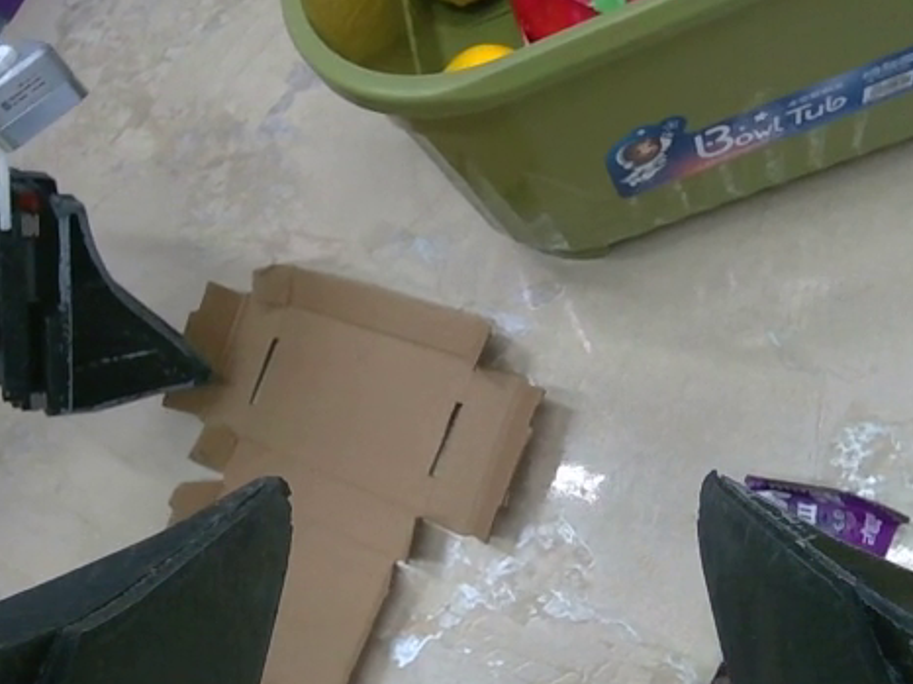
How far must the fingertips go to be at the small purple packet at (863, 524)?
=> My estimate: 20.9cm.
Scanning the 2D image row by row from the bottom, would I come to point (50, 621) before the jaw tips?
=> Yes.
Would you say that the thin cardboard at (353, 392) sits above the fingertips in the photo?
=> Yes.
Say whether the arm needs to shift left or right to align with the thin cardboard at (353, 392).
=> Left!
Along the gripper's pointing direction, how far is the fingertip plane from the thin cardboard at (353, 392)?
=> The thin cardboard at (353, 392): 18.8cm.
